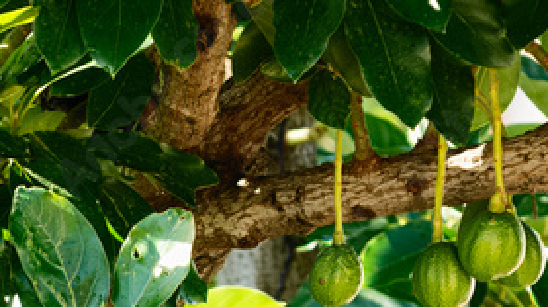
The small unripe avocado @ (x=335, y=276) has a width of 0.04 metres.
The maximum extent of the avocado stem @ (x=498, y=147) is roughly 0.11 metres.
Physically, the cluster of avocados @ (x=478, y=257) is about 0.10 metres in length.
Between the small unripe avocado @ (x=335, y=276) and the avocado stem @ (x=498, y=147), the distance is 0.16 metres.
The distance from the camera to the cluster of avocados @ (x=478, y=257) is 1.29 metres.
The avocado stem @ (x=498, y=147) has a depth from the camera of 1.30 metres.
